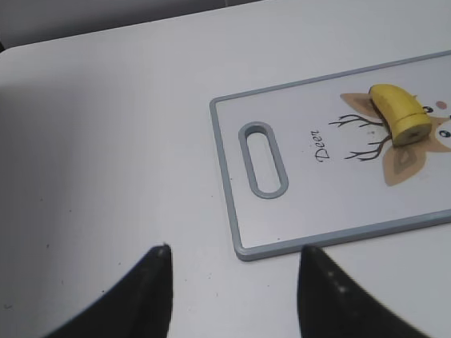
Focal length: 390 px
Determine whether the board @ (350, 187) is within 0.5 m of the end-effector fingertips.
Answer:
yes
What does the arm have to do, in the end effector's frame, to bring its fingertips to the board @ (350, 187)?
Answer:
117 mm to the right; 80 mm down; 250 mm forward
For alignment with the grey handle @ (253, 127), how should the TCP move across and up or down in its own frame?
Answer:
27 mm to the right; 44 mm down
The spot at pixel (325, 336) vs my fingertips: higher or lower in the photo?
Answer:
lower
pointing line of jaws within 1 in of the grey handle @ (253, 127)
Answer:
no
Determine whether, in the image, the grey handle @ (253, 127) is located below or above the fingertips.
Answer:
above
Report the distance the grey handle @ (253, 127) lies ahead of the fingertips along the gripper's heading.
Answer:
approximately 336 mm
